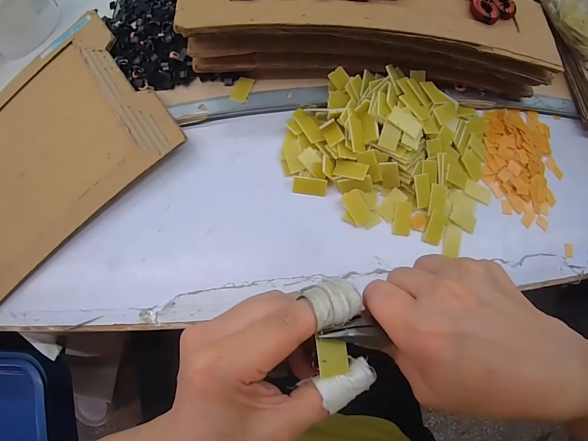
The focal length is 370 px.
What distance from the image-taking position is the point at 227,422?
142 mm

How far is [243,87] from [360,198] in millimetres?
150

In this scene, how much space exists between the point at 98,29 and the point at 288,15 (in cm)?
24.3

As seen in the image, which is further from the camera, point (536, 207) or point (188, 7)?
point (536, 207)

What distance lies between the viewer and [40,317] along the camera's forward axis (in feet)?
0.949

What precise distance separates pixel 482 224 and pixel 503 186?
4.6 centimetres

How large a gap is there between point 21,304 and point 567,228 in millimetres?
578

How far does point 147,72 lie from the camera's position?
331mm

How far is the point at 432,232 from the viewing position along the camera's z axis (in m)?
0.300

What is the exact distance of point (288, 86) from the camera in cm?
33.3

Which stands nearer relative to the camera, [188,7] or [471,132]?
[188,7]

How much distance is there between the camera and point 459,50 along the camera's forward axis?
26.8 centimetres

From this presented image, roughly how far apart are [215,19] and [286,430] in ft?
0.932

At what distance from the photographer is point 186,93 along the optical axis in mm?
334

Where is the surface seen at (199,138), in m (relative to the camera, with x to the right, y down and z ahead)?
(-0.084, -0.076, 0.321)

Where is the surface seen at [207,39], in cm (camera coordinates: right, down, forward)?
(-7.1, -16.2, 28.7)

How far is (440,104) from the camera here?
30.2cm

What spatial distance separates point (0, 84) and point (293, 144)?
0.432 meters

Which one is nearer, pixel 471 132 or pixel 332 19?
pixel 332 19

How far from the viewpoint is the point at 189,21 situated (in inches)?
9.90

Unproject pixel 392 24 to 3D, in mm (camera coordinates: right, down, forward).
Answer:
(82, -158, 255)
